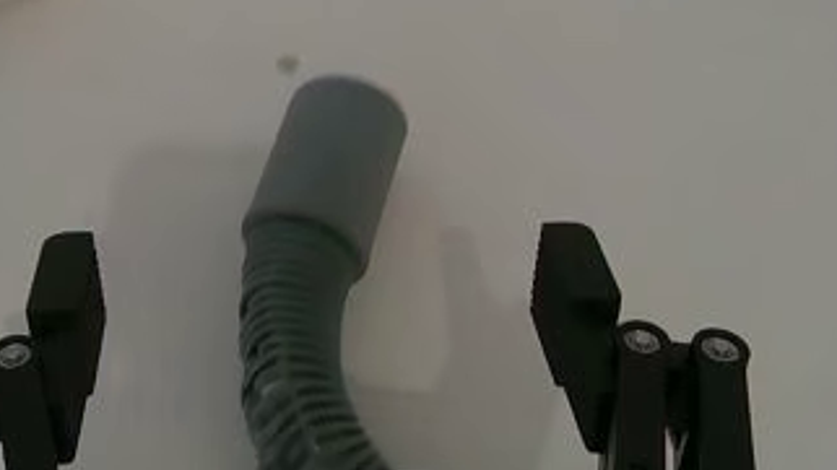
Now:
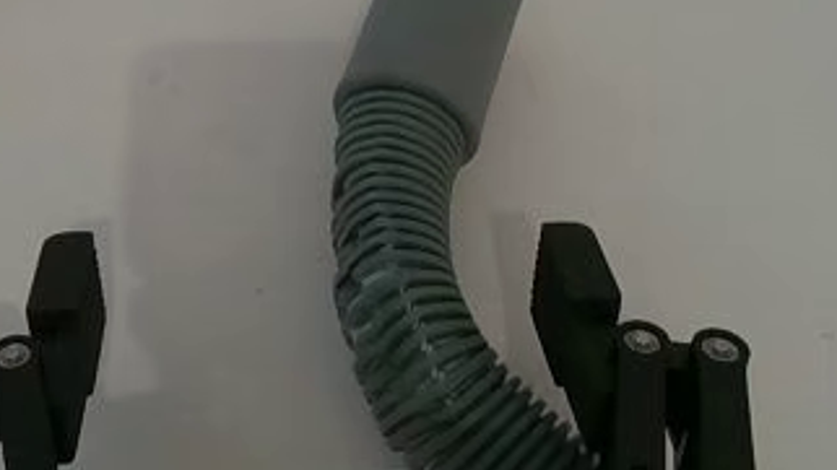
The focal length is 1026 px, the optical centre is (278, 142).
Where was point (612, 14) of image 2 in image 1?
[489, 143]
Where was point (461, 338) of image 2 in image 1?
[346, 438]
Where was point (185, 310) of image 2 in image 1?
[113, 419]
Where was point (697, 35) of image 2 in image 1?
[564, 159]
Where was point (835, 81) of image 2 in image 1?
[683, 198]
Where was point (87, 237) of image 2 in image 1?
on the gripper
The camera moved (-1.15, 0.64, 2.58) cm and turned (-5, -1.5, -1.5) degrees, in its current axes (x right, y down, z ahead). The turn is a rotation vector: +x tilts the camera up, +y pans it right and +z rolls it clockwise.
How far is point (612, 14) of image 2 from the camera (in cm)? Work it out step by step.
In image 1: (489, 143)
Lens distortion: small
Corrected for the turn = (489, 143) rotated by (5, 1.5, 1.5) degrees = (519, 59)
Parallax in x = 519 − 612 = -93 px
Pixels from centre = 519 − 278 = 241 px
Depth = (focal length × move right − pixels from centre × move ahead) ÷ parallax = (1026 × (-1.15) − 241 × 2.58) ÷ (-93) = (-1179.9 − 621.78) ÷ (-93) = -1801.68 ÷ (-93) = 19.4 cm
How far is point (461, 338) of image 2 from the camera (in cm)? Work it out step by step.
In image 1: (346, 438)
Lens distortion: small
Corrected for the turn = (346, 438) rotated by (5, 1.5, 1.5) degrees = (365, 346)
Parallax in x = 365 − 461 = -96 px
Pixels from centre = 365 − 278 = 87 px
Depth = (focal length × move right − pixels from centre × move ahead) ÷ parallax = (1026 × (-1.15) − 87 × 2.58) ÷ (-96) = (-1179.9 − 224.46) ÷ (-96) = -1404.36 ÷ (-96) = 14.6 cm
